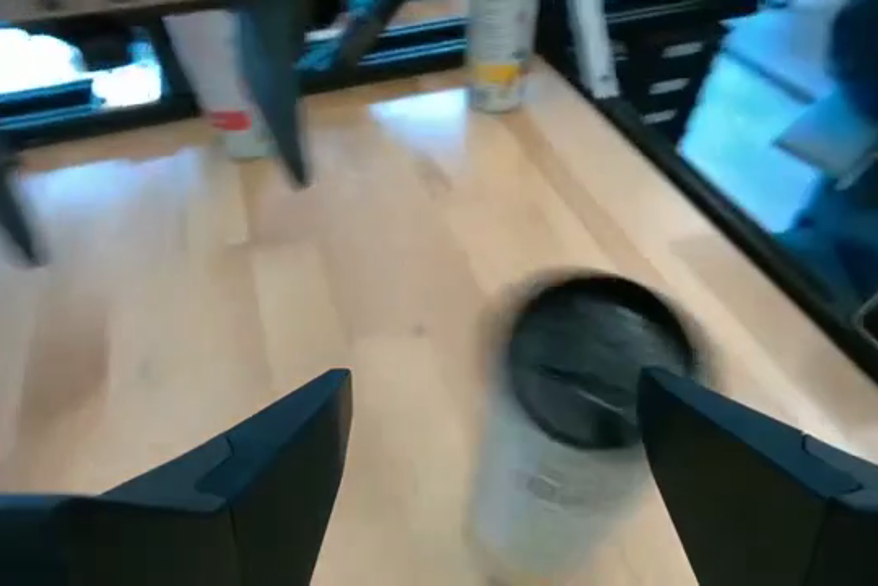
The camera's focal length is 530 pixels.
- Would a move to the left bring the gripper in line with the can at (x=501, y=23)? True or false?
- false
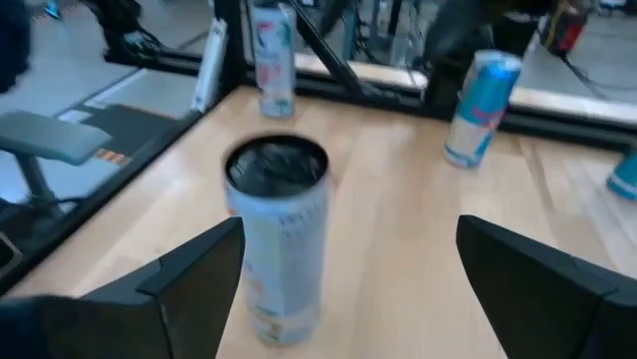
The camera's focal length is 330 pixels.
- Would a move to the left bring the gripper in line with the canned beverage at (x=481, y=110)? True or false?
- false
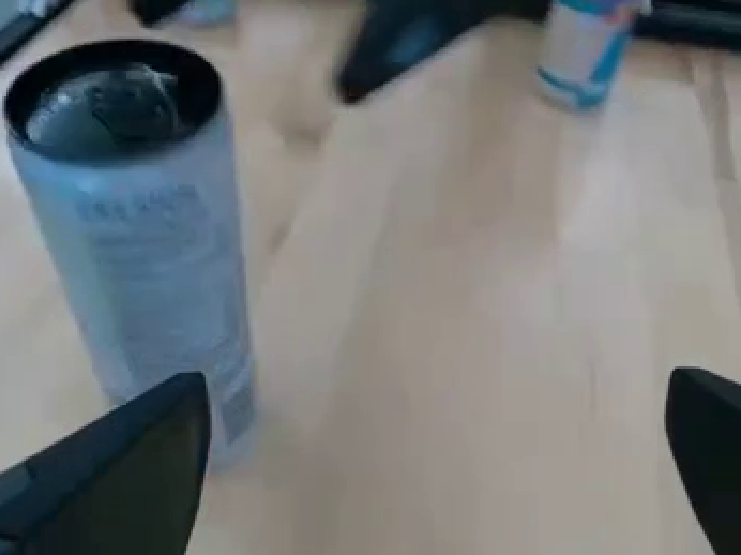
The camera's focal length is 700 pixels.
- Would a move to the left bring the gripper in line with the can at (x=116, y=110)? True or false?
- true
